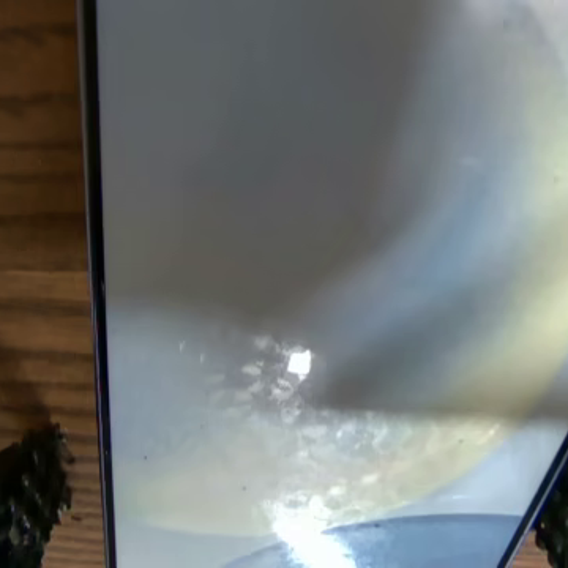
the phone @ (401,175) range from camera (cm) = 6.9
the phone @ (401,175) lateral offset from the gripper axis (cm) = right 1.4
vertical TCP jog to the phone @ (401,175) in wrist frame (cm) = up 5.5
